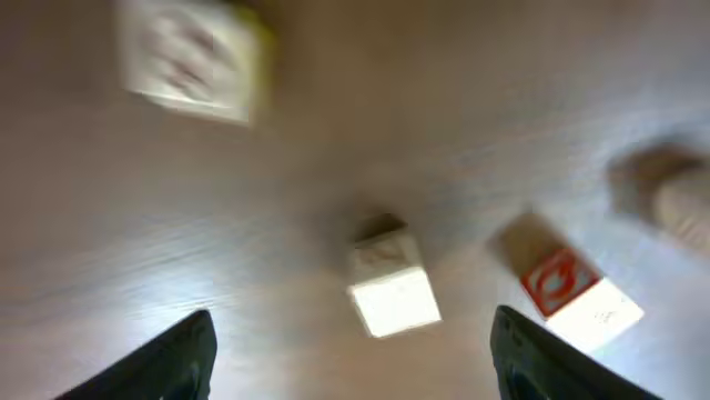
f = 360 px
Operator: Of point [156, 17] and point [427, 177], which is a longer way from the camera?
A) point [156, 17]
B) point [427, 177]
Robot: B
Operator: Could you estimate how far point [535, 209] is from the camera?
A) 0.102 metres
B) 0.236 metres
C) 0.359 metres
D) 0.155 metres
Robot: D
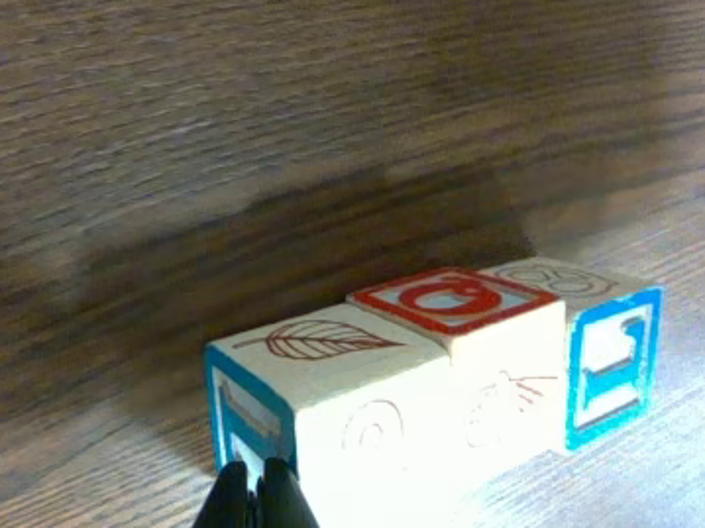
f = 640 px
Operator: Of point [564, 523] and point [220, 97], which is a longer way from the camera?
A) point [220, 97]
B) point [564, 523]
Robot: B
Operator: Could you estimate how far point [419, 126] is from the camera?
A) 0.073 metres
B) 0.134 metres
Robot: B
